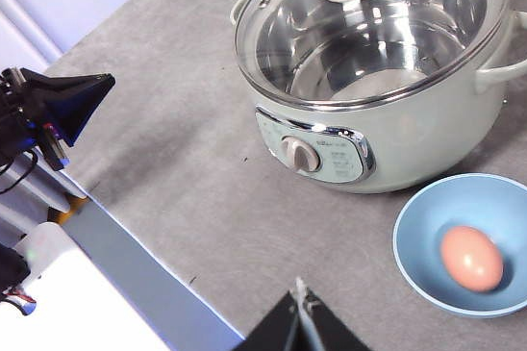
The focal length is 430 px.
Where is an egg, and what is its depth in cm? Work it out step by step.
Position in the image: (471, 257)
Edges: (445, 232), (497, 284)
Size in pixels = √((497 - 445)² + (284 - 232)²) = 74 px
Real size ≈ 5.6 cm
Depth = focal length · real size / size in pixels = 430 · 5.6 / 74 = 32.5 cm
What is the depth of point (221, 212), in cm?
48.6
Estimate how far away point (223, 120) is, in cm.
56.4
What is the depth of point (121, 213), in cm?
52.8
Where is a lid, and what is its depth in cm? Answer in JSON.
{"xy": [311, 50], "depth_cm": 45.4}
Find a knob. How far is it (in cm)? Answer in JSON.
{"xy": [300, 155], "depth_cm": 37.4}
